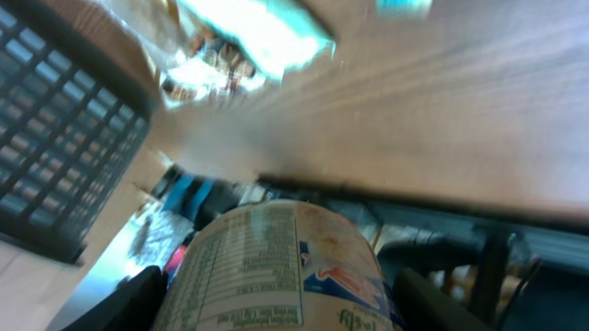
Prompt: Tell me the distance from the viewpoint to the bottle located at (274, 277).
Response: Its depth is about 6.6cm.

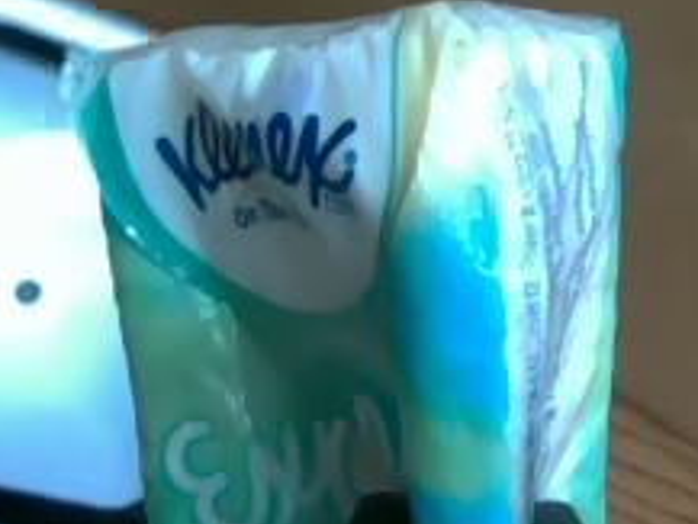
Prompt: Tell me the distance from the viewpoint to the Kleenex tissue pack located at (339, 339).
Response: Its depth is about 9.1cm.

